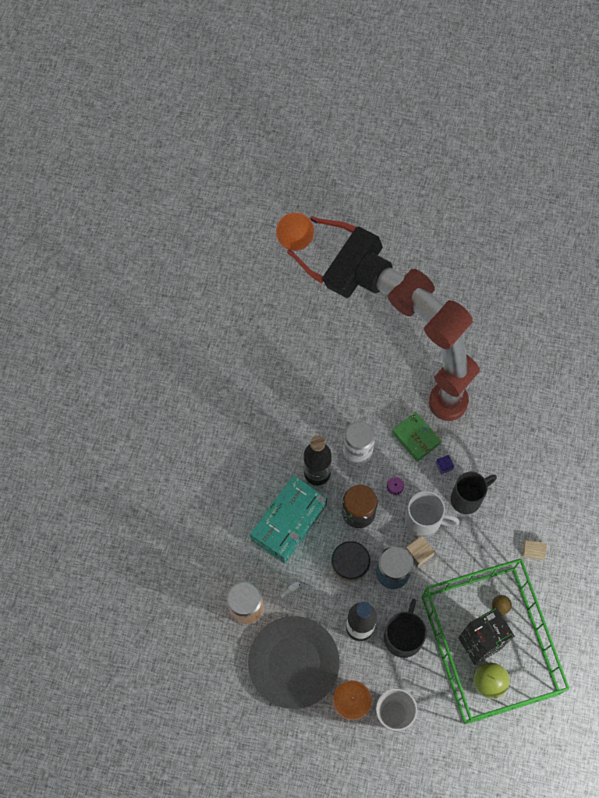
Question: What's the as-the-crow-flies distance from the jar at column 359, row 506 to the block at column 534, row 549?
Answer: roughly 0.40 m

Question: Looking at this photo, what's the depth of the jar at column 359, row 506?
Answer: roughly 2.59 m

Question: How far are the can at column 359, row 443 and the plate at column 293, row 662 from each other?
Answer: roughly 0.49 m

